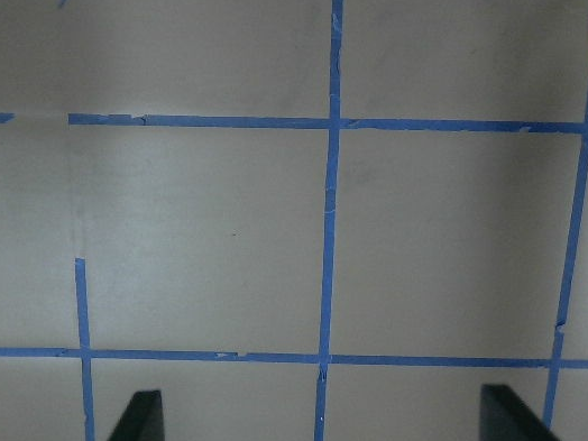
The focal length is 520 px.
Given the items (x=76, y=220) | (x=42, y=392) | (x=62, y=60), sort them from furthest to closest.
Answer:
(x=42, y=392) > (x=76, y=220) > (x=62, y=60)

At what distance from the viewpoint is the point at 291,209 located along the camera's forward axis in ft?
1.665

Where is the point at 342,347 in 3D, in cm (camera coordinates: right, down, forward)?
(5.0, 13.0, 54.0)

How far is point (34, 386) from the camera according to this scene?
0.546 meters

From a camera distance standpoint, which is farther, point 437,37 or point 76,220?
point 76,220

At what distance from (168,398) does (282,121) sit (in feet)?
1.024

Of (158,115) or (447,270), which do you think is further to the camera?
(447,270)

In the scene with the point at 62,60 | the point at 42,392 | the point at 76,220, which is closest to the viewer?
the point at 62,60

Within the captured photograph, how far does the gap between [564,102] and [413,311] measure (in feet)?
0.800

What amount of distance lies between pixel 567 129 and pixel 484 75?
0.312ft

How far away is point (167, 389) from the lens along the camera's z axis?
1.798 ft

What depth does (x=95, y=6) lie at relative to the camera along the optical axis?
0.464 metres

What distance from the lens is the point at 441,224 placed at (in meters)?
0.513

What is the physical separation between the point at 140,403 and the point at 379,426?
18.68 inches

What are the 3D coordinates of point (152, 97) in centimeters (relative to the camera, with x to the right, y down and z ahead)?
(-13.3, -11.5, 48.2)

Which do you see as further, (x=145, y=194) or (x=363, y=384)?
(x=363, y=384)

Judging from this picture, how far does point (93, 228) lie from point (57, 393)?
0.187 metres

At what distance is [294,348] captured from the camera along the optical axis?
1.771 feet

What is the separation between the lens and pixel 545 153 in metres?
0.499

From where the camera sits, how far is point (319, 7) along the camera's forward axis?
46.7 cm

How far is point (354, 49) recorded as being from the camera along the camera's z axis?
0.476m

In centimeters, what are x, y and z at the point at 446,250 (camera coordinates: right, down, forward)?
(14.9, 3.0, 51.9)

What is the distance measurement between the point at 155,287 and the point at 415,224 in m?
0.266
